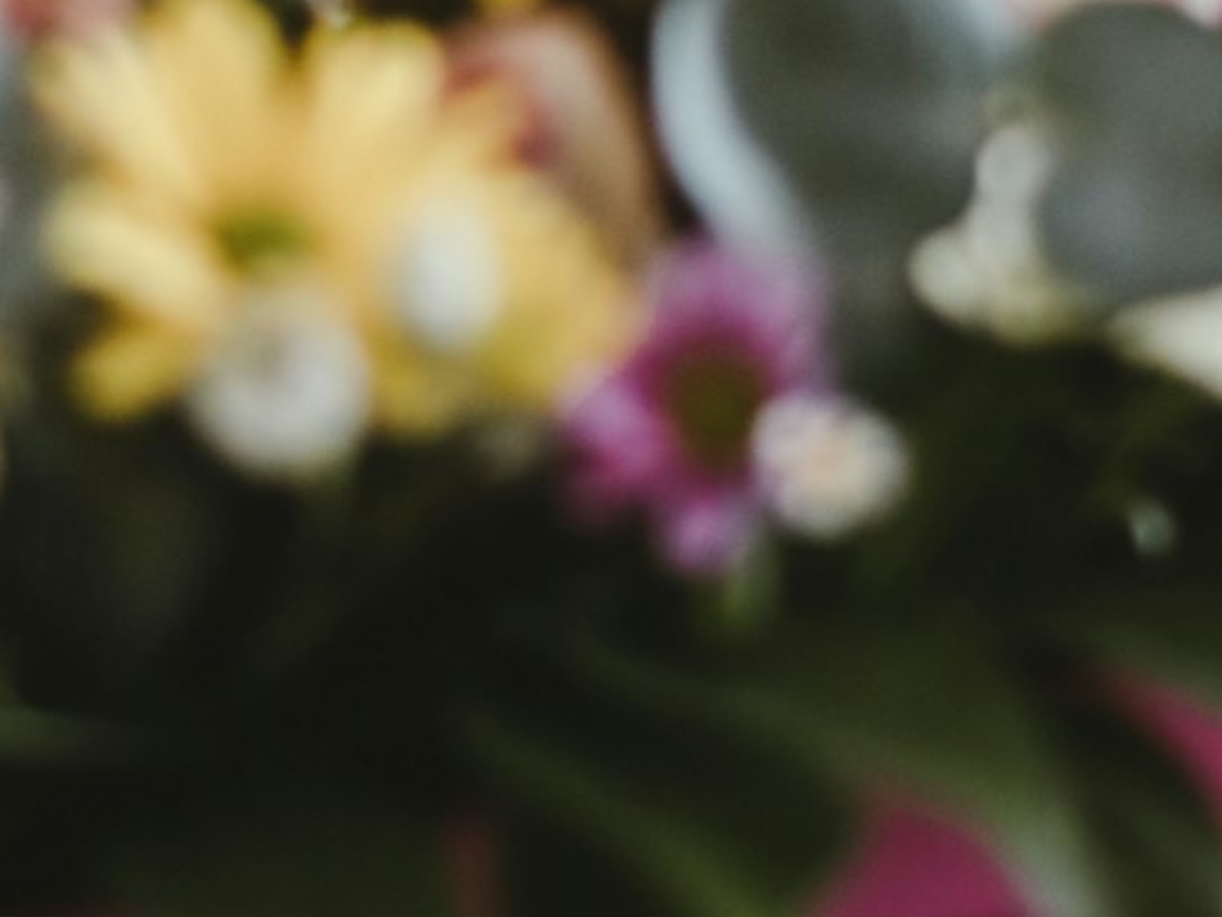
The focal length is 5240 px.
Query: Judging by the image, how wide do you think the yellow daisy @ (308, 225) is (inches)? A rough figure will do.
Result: approximately 3 in
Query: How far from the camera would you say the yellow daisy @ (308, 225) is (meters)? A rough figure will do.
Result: approximately 0.58 m
